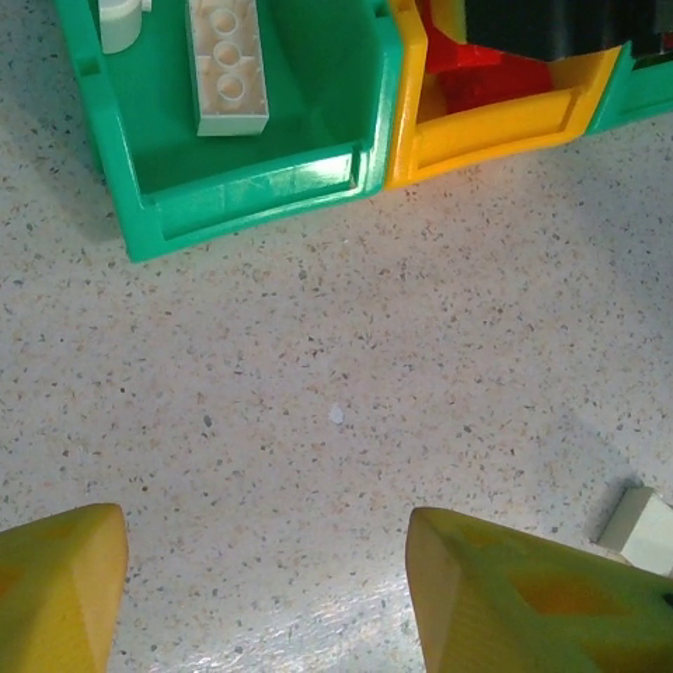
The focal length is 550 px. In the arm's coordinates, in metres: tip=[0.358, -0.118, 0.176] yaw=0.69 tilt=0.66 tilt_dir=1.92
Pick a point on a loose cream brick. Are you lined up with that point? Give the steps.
Loose cream brick: pixel (647, 530)
Where the gripper would land if lowered straight down: (177, 458)
Gap right in the image: about 0.245 m
Gap up in the image: about -0.040 m
Image right, in the arm's axes = (cos(yaw), sin(yaw)) = (cos(0.69), sin(0.69)) = (0.771, 0.637)
Image up, in the arm's axes = (-sin(yaw), cos(yaw)) = (-0.637, 0.771)
Move = gap right * image right + gap up * image up = 0.245 * (0.771, 0.637) + (-0.040) * (-0.637, 0.771) = (0.214, 0.125) m
Target = tip + move = (0.358, -0.118) + (0.214, 0.125) = (0.572, 0.007) m
Length of the move = sqrt(0.214^2 + 0.125^2) = 0.248 m
Lined up (within 0.02 m)? 0.248 >= 0.02, so no
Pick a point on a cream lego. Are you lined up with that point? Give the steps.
Cream lego: pixel (227, 72)
Where the gripper would land if lowered straight down: (177, 458)
Gap right in the image: about 0.015 m
Gap up in the image: about 0.175 m
Image right, in the arm's axes = (cos(yaw), sin(yaw)) = (cos(0.69), sin(0.69)) = (0.771, 0.637)
Image up, in the arm's axes = (-sin(yaw), cos(yaw)) = (-0.637, 0.771)
Move = gap right * image right + gap up * image up = 0.015 * (0.771, 0.637) + 0.175 * (-0.637, 0.771) = (-0.100, 0.144) m
Target = tip + move = (0.358, -0.118) + (-0.100, 0.144) = (0.258, 0.026) m
Length of the move = sqrt((-0.100)^2 + 0.144^2) = 0.175 m
Lined up (within 0.02 m)? 0.175 >= 0.02, so no
